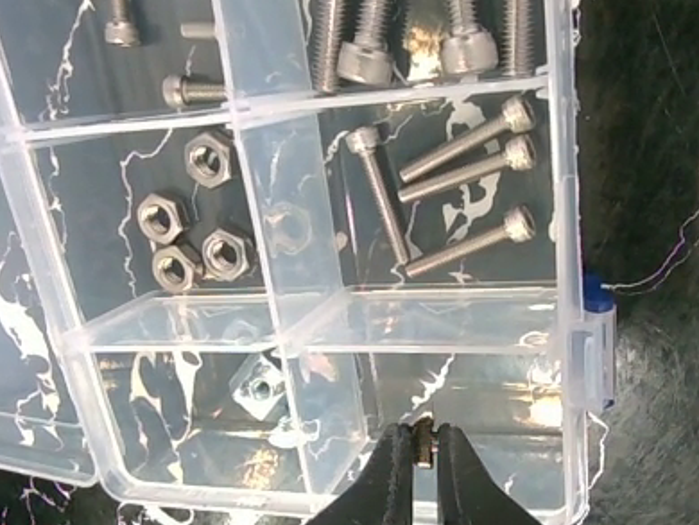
(1) After mirroring the image horizontally, which of the two has the smaller x coordinate, the round-headed screw located at 517,117 or the small nut located at 162,219?
Solution: The round-headed screw.
(2) Suppose the long screw located at 517,156 was accidentally set down in the small nut located at 162,219's spot. To return it, should it go left or right in this view?
Solution: Right.
(3) Which way should the gripper drift, right or left, to bump into the long screw located at 517,156?
Solution: Right.
